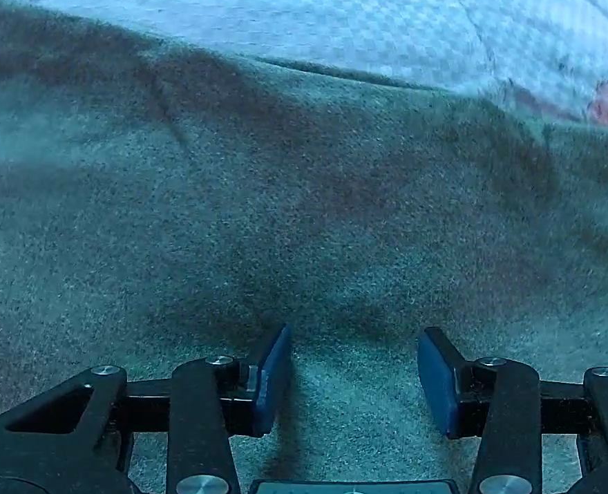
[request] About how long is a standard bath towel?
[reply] A standard bath towel is about 130 to 140 centimetres long.
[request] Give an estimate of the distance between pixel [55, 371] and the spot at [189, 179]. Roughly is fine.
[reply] around 0.07 m
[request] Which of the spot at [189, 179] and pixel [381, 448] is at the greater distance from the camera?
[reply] the spot at [189, 179]
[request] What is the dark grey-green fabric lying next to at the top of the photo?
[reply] A pale, textured cloth
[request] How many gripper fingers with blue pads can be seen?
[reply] Two
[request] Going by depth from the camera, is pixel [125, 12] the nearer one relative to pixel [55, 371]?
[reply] no
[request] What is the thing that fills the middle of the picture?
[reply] It is a piece of soft, dark grey-green fabric.
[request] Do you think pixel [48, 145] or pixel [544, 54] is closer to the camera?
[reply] pixel [48, 145]
